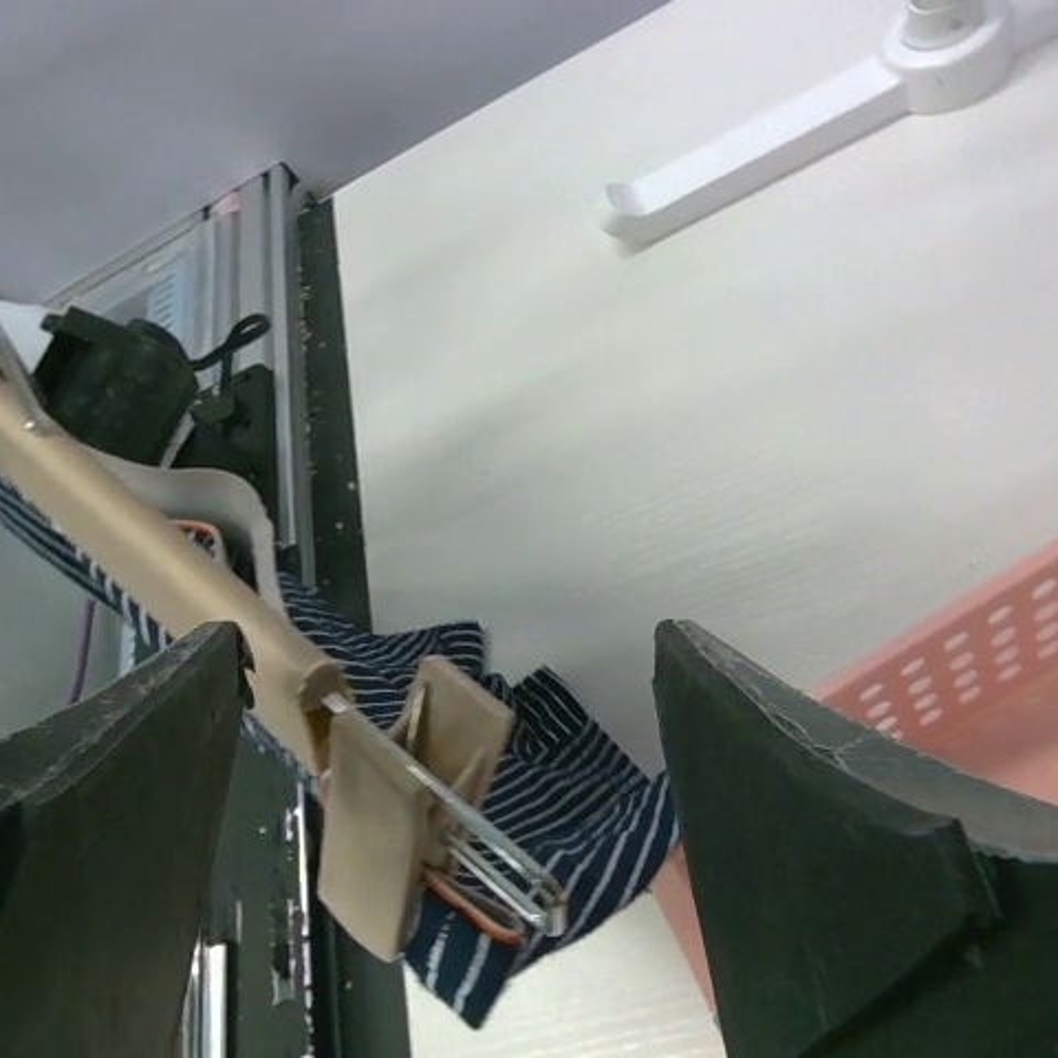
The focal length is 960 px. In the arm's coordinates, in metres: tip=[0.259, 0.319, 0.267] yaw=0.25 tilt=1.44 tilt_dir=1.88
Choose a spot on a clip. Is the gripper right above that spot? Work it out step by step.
Clip: pixel (417, 801)
Spot straight below the gripper: (480, 669)
Gap right in the image ≈ -0.009 m
Gap up in the image ≈ -0.022 m
Image right, in the arm's axes = (cos(yaw), sin(yaw)) = (cos(0.25), sin(0.25)) = (0.969, 0.247)
Image up, in the arm's axes = (-sin(yaw), cos(yaw)) = (-0.247, 0.969)
Move = gap right · image right + gap up · image up = -0.009 · (0.969, 0.247) + (-0.022) · (-0.247, 0.969) = (-0.003, -0.024) m
Goal = tip + move = (0.259, 0.319) + (-0.003, -0.024) = (0.256, 0.295) m
Length of the move = √((-0.003)² + (-0.024)²) = 0.024 m
Lined up (within 0.02 m)? 0.024 ≥ 0.02, so no
